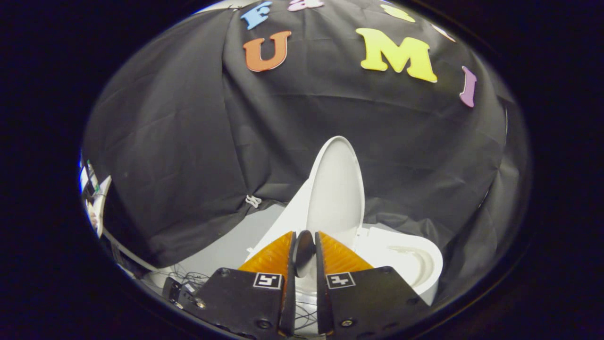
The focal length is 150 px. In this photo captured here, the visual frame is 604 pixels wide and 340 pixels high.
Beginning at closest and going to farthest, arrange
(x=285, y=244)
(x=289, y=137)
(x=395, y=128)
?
1. (x=285, y=244)
2. (x=395, y=128)
3. (x=289, y=137)

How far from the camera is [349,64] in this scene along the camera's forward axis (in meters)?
0.556

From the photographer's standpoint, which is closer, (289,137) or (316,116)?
(316,116)

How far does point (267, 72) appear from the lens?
0.736m

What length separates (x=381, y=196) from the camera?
3.169ft

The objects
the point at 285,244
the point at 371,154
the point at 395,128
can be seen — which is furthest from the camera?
the point at 371,154

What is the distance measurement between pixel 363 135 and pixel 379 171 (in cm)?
28.2

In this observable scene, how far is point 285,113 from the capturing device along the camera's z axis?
897 millimetres

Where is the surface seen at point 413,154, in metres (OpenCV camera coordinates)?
(0.617, -0.116, 0.715)

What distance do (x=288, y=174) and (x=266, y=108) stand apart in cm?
58.6

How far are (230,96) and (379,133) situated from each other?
1007 millimetres

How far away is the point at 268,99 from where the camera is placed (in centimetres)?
86.4

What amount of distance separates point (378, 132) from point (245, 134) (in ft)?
2.899

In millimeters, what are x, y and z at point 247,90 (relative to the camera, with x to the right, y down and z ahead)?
(-393, -623, 821)

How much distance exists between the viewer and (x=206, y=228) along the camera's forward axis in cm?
84.1

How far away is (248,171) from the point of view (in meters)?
1.107

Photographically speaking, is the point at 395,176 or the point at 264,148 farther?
the point at 264,148

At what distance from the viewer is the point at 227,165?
980mm

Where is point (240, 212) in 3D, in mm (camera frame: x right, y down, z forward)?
(-516, 364, 1074)

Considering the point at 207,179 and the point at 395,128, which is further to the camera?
the point at 207,179

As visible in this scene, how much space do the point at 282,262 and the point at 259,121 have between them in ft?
3.440

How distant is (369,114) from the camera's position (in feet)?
2.286

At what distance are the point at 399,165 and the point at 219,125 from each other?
1.192 meters
